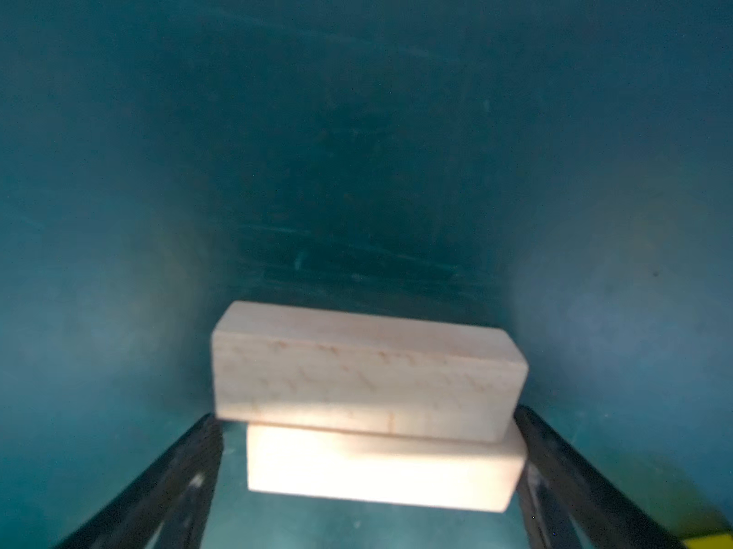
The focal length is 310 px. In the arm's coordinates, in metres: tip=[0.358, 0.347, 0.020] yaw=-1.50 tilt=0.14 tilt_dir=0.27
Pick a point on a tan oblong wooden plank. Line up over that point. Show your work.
Tan oblong wooden plank: at (307, 367)
Spot straight below the gripper: (353, 429)
Gap right in the image ≈ -0.010 m
Gap up in the image ≈ 0.031 m
Image right, in the arm's axes = (cos(yaw), sin(yaw)) = (cos(-1.50), sin(-1.50)) = (0.071, -0.997)
Image up, in the arm's axes = (-sin(yaw), cos(yaw)) = (0.997, 0.071)
Move = gap right × image right + gap up × image up = -0.010 × (0.071, -0.997) + 0.031 × (0.997, 0.071) = (0.030, 0.012) m
New position = tip + move = (0.358, 0.347) + (0.030, 0.012) = (0.388, 0.359) m
Distance to move = √(0.030² + 0.012²) = 0.032 m
Already lined up (within 0.02 m)? 0.032 ≥ 0.02, so no
